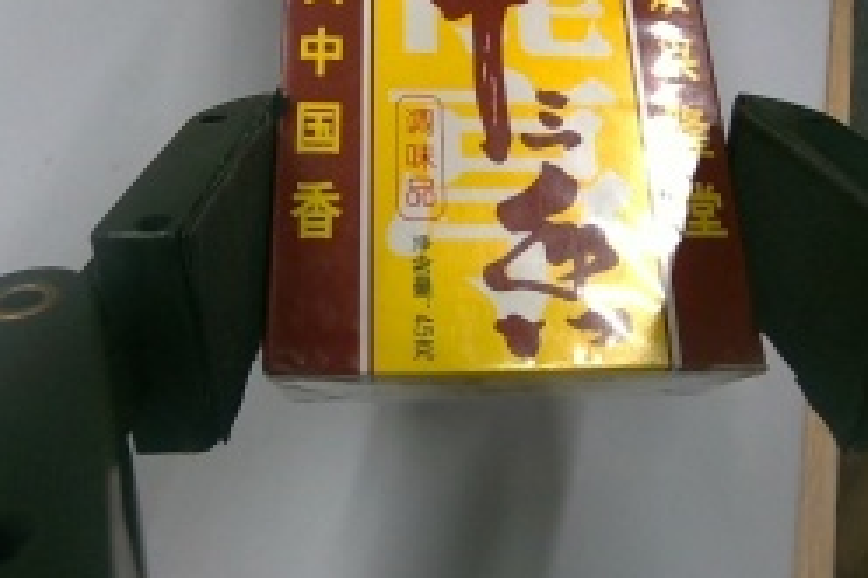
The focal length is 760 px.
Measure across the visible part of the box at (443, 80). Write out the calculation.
Real size ~ 5.2 cm
Edge pixels: (285, 80), (712, 80)
Size in pixels = 712 - 285 = 427 px
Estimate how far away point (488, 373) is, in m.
0.080
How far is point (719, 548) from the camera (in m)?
0.128
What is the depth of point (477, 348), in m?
0.080
